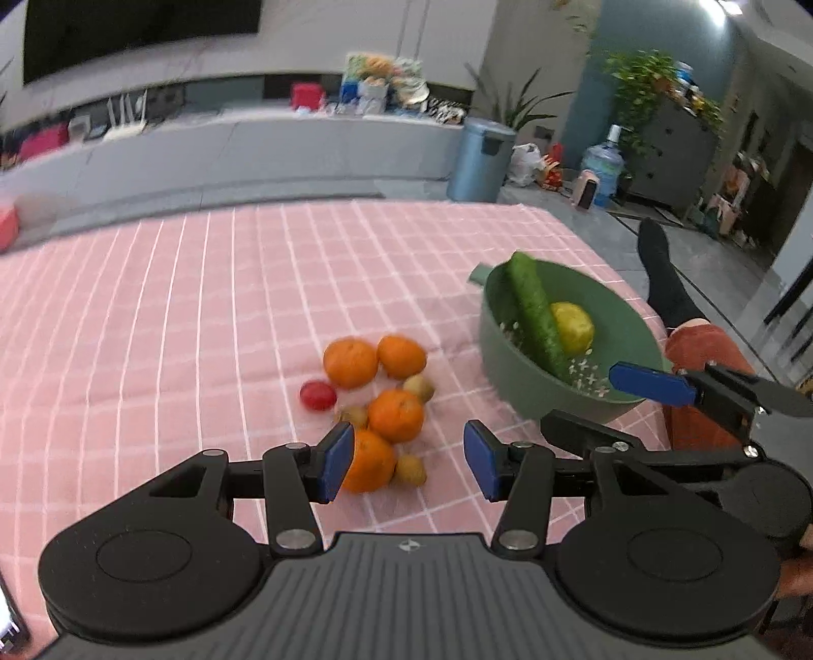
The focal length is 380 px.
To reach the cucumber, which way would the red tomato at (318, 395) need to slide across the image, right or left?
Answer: right
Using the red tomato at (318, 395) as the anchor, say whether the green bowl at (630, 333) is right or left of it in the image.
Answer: right
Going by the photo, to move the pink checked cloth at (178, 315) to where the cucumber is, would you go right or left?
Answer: right
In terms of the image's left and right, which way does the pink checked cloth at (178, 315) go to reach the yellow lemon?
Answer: right
